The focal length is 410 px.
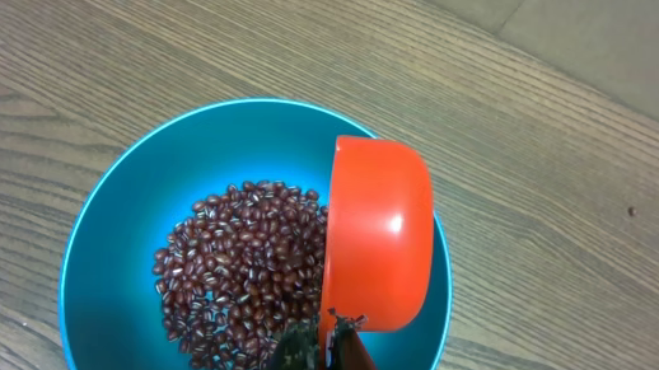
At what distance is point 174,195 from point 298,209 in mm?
69

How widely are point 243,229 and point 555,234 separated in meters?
0.243

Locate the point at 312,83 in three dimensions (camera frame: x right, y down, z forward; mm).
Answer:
(-14, -81, 329)

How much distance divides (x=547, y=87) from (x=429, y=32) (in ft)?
0.383

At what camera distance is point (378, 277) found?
113mm

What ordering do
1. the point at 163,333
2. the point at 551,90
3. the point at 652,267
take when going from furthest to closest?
the point at 551,90 → the point at 652,267 → the point at 163,333

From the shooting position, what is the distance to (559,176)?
0.340 meters

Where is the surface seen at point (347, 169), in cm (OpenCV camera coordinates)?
(0.5, -0.4, 12.0)

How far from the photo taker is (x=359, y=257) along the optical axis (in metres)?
0.112

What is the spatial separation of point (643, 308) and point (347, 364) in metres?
0.347

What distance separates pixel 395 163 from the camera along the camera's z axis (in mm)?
123

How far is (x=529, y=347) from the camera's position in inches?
11.37

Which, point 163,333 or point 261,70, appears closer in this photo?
point 163,333

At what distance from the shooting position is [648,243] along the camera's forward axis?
33.3 cm

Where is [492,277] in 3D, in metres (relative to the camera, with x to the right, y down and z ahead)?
(0.120, 0.068, 0.301)

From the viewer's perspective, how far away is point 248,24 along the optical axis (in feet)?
1.108

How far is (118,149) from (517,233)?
0.981 feet

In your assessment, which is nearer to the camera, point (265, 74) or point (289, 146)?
point (289, 146)

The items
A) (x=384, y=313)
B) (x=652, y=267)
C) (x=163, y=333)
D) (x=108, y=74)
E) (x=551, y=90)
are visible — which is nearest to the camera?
(x=384, y=313)

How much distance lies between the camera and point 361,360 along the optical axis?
7.3 cm

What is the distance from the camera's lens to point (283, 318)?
220mm

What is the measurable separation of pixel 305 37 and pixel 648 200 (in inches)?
12.62
